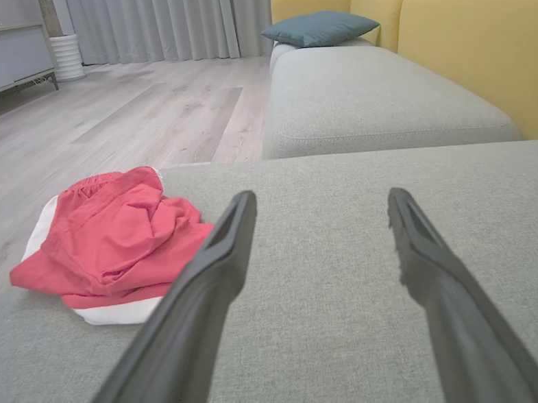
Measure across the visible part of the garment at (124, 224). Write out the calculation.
Actual span ≈ 15.4 cm
Edge pixels: (65, 303), (159, 178)
Apparent span = √((159 - 65)² + (303 - 178)²) = 156 px
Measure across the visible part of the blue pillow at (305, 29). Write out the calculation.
Actual span ≈ 64.7 cm
Edge pixels: (262, 32), (377, 25)
Apparent span = √((377 - 262)² + (32 - 25)²) = 115 px
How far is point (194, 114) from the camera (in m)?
1.894
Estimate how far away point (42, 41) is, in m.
2.423
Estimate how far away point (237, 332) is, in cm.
24.2
